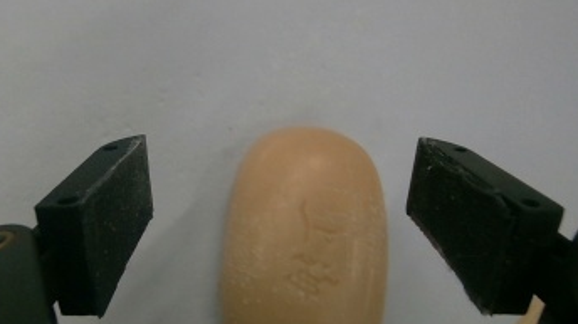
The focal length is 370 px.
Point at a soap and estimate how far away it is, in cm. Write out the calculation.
Position in the image: (304, 254)
Endpoints: (224, 248), (385, 248)
Apparent size = 385 - 224 = 161 px
True size ~ 5.4 cm
Depth = focal length * true size / apparent size = 370 * 5.4 / 161 = 12.4 cm
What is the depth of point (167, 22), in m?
0.164
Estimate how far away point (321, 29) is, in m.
0.169
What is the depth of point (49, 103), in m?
0.151
